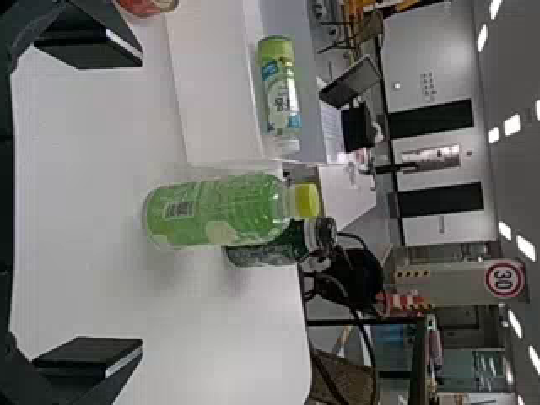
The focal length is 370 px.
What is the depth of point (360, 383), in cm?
149.8
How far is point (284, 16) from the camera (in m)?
0.618
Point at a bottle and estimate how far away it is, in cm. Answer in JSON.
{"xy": [232, 211], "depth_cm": 29.9}
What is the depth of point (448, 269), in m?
7.503
